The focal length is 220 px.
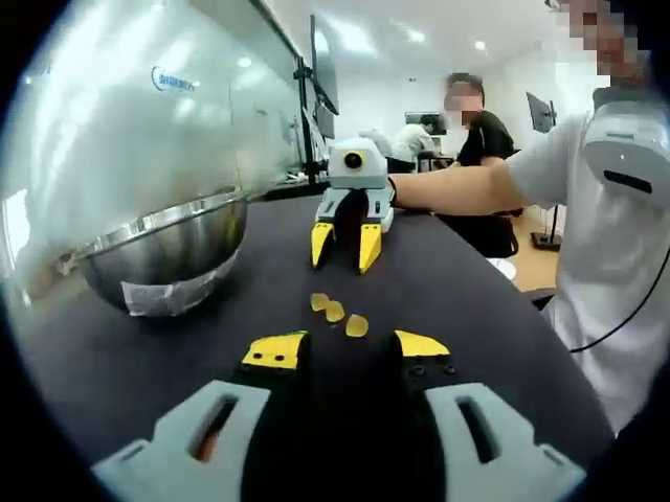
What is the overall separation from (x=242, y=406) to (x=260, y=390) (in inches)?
0.41

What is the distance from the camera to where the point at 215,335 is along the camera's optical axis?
5.68 inches

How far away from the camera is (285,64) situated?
1.515 meters

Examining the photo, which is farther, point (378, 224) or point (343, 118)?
point (343, 118)

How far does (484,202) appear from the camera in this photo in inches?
12.84

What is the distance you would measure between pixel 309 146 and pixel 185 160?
61.6cm

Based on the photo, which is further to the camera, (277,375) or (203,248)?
(203,248)

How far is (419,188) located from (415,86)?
3.513 m

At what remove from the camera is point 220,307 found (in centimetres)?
17.9

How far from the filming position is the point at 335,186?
30.0cm

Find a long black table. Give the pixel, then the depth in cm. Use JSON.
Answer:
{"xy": [471, 303], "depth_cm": 15.2}

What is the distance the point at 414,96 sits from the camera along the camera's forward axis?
2.776m

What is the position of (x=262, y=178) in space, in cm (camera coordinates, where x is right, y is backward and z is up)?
(-52.6, -134.9, 44.6)

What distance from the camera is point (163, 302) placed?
12.1 cm

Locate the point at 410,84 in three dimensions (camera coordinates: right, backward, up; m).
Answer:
(1.087, -2.684, 2.553)

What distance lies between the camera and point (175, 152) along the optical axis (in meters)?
0.560

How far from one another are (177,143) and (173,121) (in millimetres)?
87

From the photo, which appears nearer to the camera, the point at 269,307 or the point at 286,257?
the point at 269,307
